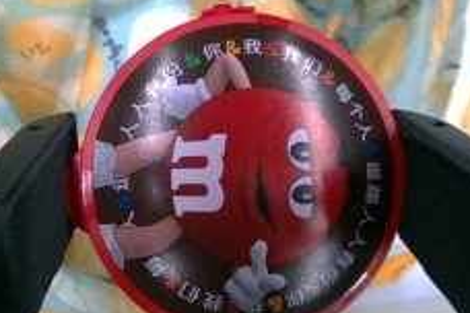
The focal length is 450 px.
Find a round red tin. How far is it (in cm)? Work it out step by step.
Position in the image: (236, 178)
Endpoints: (97, 106), (387, 250)
Size in pixels = sqrt((387 - 97)**2 + (250 - 106)**2) = 324 px
True size ~ 6.3 cm
Distance from the camera = focal length * true size / size in pixels = 450 * 6.3 / 324 = 8.8 cm
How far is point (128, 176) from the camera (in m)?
0.09
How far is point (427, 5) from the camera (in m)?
0.18
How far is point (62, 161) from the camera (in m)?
0.09
